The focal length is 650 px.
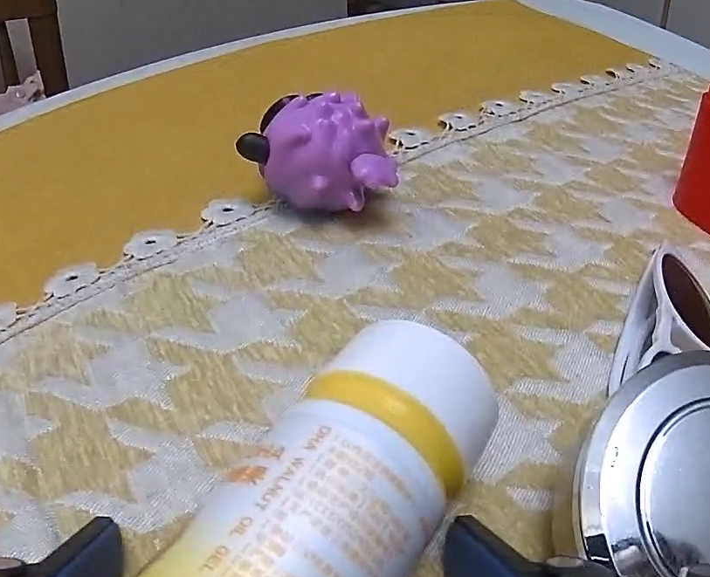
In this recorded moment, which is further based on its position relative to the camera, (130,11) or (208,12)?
(208,12)

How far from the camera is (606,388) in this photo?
20.4 centimetres

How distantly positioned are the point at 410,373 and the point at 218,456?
66 millimetres

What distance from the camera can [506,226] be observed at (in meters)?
0.269

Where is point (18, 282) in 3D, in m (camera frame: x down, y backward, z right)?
(-0.005, -0.233, -0.131)

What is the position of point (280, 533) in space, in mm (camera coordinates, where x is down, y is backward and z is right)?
(45, -113, -13)

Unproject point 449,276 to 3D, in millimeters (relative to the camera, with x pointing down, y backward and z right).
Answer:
(-5, -242, 35)

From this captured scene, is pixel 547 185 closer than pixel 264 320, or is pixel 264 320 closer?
pixel 264 320

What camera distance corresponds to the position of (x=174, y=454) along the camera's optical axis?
0.176 meters

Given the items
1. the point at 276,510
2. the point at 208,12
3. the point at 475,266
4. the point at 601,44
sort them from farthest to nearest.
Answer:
the point at 208,12, the point at 601,44, the point at 475,266, the point at 276,510

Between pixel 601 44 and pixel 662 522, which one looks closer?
pixel 662 522

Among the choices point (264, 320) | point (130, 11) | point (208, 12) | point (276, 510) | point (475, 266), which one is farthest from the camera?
point (208, 12)

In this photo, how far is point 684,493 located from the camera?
0.426 ft

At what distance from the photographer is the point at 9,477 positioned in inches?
6.44

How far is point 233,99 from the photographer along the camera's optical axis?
35.6cm

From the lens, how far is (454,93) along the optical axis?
371mm

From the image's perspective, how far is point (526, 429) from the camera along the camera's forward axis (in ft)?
0.620

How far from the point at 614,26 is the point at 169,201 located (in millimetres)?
470

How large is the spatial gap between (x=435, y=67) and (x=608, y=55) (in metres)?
0.164

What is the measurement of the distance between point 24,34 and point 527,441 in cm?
86.2

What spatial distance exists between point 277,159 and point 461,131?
125 mm

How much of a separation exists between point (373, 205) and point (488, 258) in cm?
5.5

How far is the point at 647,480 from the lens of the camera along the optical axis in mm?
132
